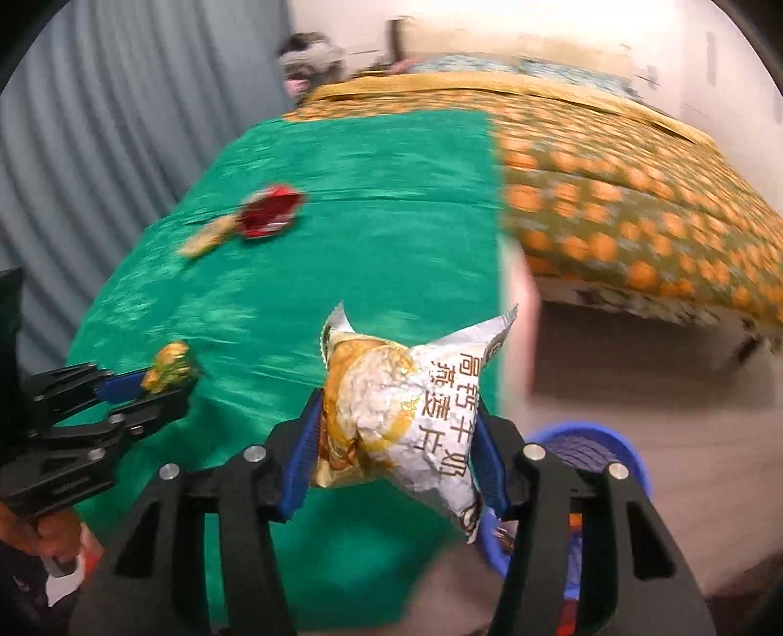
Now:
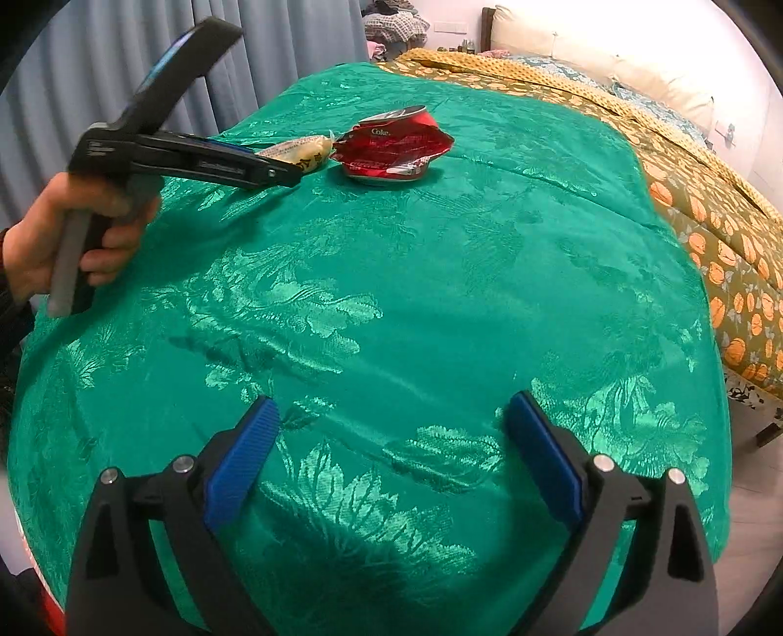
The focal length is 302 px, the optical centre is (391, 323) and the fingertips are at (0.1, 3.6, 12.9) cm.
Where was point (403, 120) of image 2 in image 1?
[267, 198]
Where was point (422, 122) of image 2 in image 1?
[278, 195]
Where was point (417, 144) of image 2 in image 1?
[281, 209]
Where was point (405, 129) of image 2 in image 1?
[270, 203]
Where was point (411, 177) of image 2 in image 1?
[283, 230]
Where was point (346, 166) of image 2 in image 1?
[244, 232]
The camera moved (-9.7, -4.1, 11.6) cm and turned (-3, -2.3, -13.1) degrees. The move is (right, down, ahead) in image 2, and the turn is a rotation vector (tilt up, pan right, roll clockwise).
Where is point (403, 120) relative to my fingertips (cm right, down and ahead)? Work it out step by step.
In image 1: (267, 198)
Lens distortion: too large to triangulate
Depth by eye ≈ 17.4 cm
Right of the camera ≈ 0.8 cm
Down from the camera ≈ -14.1 cm
From the fingertips = (right, down, depth) - fingertips = (0.8, -14.1, 17.4) - (0.1, 3.6, 12.9) = (0.7, -17.7, 4.5) cm
Would closing now pinch that exact spot? no
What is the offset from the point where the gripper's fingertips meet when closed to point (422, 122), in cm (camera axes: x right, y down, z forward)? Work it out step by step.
In image 1: (278, 195)
Lens distortion: too large to triangulate
Depth by eye ≈ 17.8 cm
Right of the camera ≈ 2.2 cm
Down from the camera ≈ -14.2 cm
From the fingertips = (right, down, depth) - fingertips = (2.2, -14.2, 17.8) - (0.1, 3.6, 12.9) = (2.1, -17.8, 4.9) cm
Would closing now pinch that exact spot? no
